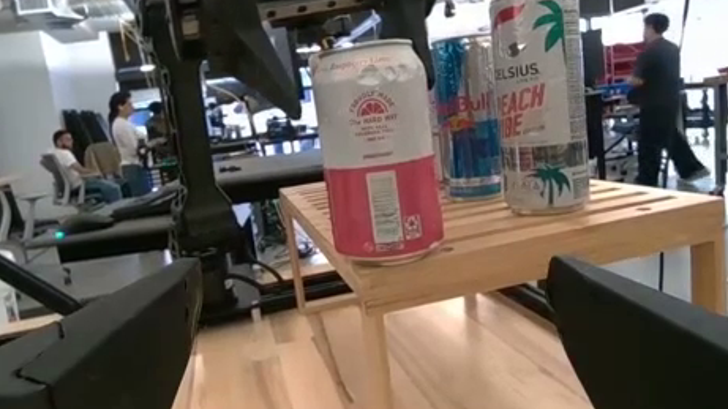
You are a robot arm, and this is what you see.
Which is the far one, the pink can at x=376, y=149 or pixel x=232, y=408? pixel x=232, y=408
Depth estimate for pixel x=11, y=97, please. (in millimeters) 4592 millimeters
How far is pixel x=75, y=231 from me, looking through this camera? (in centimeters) 110.1 centimeters
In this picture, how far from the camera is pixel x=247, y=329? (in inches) 25.4 inches
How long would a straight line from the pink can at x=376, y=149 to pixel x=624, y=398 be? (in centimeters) 19.7 centimeters
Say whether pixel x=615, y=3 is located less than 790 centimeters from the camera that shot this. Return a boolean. true
